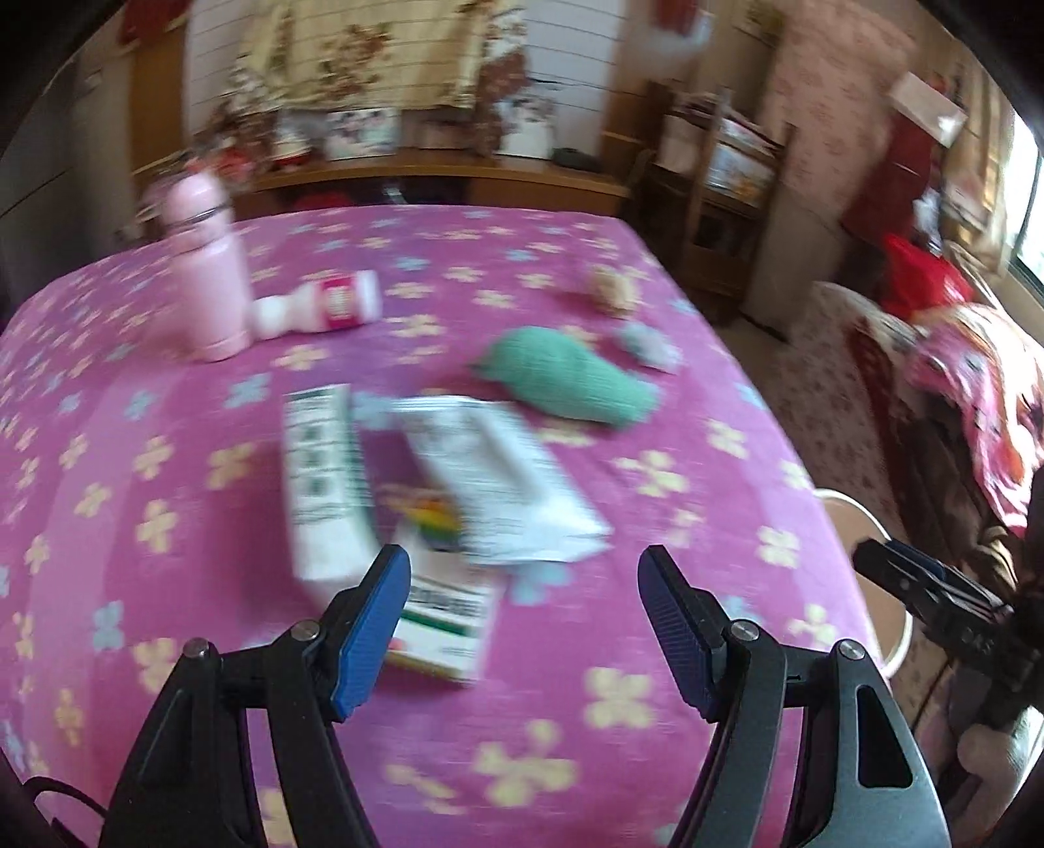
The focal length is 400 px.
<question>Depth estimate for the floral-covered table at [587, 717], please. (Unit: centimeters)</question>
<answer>16.5 centimeters, roughly.</answer>
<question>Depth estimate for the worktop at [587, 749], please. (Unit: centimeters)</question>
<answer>15.4 centimeters, roughly.</answer>
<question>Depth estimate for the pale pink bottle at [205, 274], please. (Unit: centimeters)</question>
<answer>22.2 centimeters, roughly.</answer>
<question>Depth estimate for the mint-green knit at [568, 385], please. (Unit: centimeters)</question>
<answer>27.1 centimeters, roughly.</answer>
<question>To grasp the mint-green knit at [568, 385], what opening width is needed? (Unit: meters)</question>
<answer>Looks like 0.058 meters.</answer>
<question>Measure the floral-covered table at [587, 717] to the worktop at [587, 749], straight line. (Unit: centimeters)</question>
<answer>approx 1.8 centimeters</answer>
